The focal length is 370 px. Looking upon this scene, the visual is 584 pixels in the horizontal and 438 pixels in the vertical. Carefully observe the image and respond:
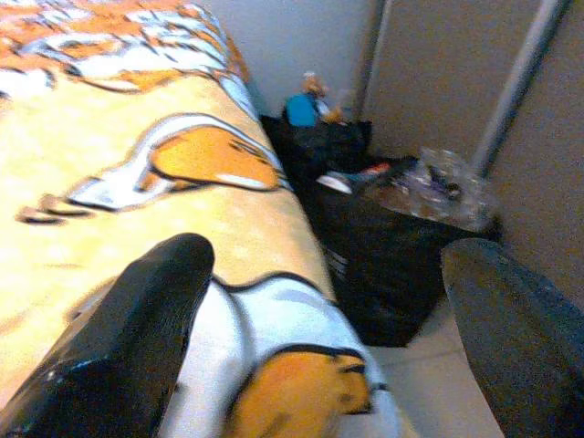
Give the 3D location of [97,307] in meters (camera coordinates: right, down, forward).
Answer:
(-0.036, 0.016, 0.067)

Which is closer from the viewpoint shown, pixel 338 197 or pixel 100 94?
pixel 100 94

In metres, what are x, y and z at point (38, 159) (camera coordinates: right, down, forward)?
(-0.235, -0.054, 0.338)

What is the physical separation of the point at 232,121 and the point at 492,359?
42.9cm

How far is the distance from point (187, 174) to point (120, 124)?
12.3 cm

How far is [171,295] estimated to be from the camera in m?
0.075

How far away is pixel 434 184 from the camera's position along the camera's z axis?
917 millimetres

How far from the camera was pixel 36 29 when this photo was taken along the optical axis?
0.665 m

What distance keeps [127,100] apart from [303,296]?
34.4 centimetres

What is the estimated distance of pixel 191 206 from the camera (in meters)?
0.300

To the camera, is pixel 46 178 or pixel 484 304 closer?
pixel 484 304

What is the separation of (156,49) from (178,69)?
4.54 inches

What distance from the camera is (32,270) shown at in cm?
23.2

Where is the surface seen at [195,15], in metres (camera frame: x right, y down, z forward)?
(-0.256, -0.522, 0.953)

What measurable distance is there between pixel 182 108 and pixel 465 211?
69.6 centimetres

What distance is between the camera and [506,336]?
0.075 m

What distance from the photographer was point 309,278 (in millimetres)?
269

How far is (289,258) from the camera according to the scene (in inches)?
11.01

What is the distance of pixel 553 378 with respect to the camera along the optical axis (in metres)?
0.063

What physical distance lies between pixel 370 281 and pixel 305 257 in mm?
645

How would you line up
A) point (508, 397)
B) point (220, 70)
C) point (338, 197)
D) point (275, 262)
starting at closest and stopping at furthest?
point (508, 397) → point (275, 262) → point (220, 70) → point (338, 197)

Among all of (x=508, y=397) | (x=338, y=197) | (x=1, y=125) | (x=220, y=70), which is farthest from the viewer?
(x=338, y=197)

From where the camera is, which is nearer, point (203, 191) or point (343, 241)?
point (203, 191)
